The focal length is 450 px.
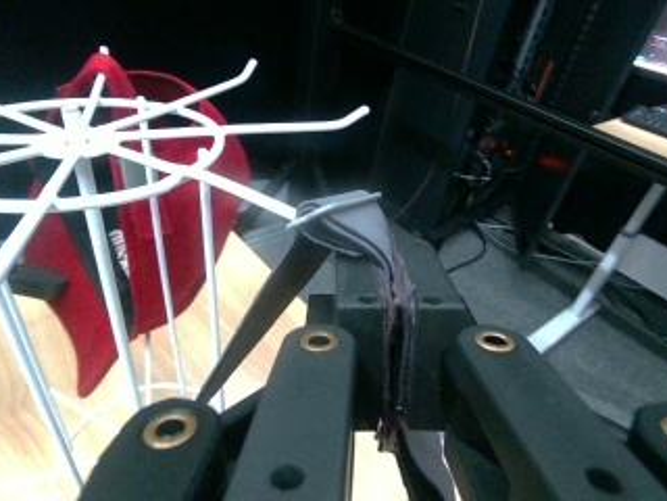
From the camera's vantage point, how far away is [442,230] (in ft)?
6.002

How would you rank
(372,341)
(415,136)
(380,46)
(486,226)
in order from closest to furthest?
1. (372,341)
2. (380,46)
3. (415,136)
4. (486,226)

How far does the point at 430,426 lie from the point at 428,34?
148.2 centimetres

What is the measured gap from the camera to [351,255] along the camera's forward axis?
0.335 feet

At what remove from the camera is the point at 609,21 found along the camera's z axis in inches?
54.04

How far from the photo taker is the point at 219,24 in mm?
1245

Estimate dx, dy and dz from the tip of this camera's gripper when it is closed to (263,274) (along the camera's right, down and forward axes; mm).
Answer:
(-117, 31, 594)

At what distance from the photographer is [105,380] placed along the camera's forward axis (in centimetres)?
52.5

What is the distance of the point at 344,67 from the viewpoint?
1.548 meters

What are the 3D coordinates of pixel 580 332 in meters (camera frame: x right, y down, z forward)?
(0.870, 0.290, 1.584)

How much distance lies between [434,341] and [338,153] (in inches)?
65.63

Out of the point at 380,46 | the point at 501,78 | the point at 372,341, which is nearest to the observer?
the point at 372,341

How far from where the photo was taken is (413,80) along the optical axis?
151.4 cm

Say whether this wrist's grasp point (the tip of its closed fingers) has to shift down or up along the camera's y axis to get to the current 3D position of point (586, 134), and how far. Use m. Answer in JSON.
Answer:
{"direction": "up", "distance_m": 0.233}

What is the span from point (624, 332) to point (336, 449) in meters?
1.900

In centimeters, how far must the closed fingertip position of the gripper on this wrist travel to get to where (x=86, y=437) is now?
48.5

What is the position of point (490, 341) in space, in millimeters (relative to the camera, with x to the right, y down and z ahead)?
(25, 15, 73)

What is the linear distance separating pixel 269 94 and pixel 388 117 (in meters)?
0.446

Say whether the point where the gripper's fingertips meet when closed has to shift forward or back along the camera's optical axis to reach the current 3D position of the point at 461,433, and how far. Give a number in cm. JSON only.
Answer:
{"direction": "back", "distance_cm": 4.0}

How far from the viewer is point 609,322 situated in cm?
164.4

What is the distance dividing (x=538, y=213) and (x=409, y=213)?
46.8 cm

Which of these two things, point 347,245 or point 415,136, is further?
point 415,136

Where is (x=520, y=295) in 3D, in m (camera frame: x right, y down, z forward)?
(0.707, 0.170, 1.710)

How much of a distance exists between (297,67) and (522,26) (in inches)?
34.51

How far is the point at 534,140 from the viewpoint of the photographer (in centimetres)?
187.6

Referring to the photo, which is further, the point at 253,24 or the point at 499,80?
the point at 499,80
